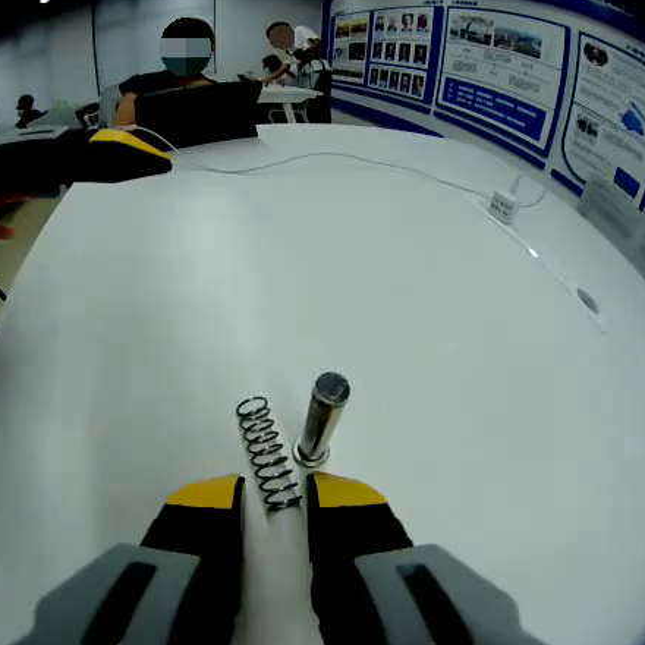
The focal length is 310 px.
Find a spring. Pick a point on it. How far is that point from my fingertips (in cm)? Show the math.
Where the fingertips would meet: pixel (287, 472), depth: about 12.5 cm
Spring: pixel (258, 428), depth: about 13.9 cm
Forward = object depth - fingertip depth = 13.9 - 12.5 = 1.4 cm
Right of the fingertips: about -1.3 cm
Down from the fingertips: about -1.6 cm
Straight-line distance = sqrt(forward^2 + right^2 + down^2) = sqrt(1.4^2 + (-1.3)^2 + (-1.6)^2) = 2.5 cm
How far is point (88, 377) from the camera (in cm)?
15.5
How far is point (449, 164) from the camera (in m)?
0.49
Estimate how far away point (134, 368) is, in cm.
16.1
